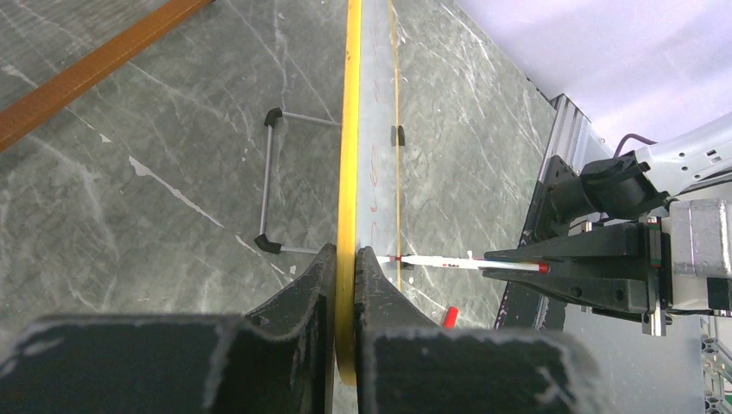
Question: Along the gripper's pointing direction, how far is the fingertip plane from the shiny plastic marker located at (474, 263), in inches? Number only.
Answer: 3.7

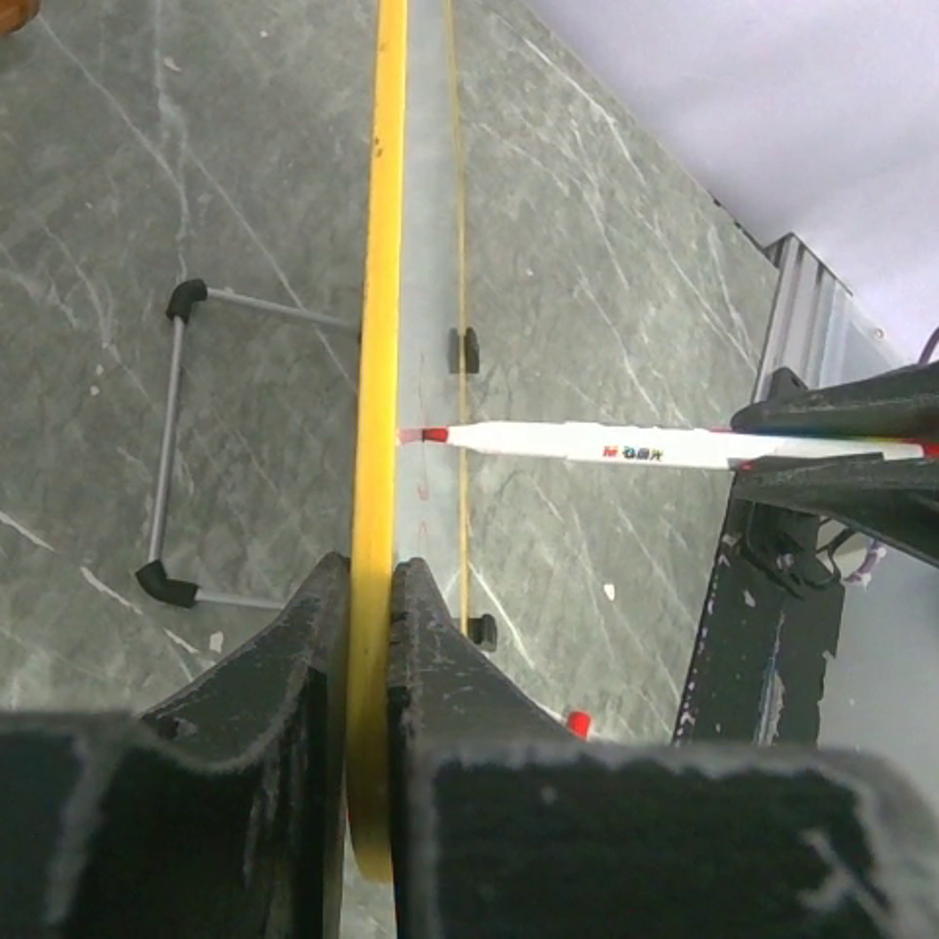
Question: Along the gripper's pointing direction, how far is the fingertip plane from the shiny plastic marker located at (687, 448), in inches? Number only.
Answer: 2.1

